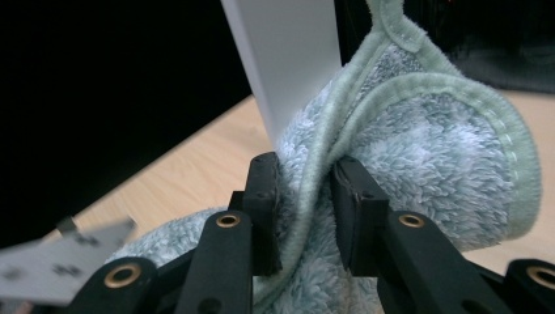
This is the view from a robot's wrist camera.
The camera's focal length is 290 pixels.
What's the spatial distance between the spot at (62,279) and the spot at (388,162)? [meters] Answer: ~0.175 m
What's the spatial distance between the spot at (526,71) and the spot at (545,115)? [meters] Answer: ~1.491 m
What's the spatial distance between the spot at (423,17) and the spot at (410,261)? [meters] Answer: ~2.016 m
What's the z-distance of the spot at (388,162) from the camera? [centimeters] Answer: ~10.0 cm
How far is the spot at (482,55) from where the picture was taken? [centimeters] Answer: ~166.5 cm
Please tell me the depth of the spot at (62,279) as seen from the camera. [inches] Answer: ~6.0 in
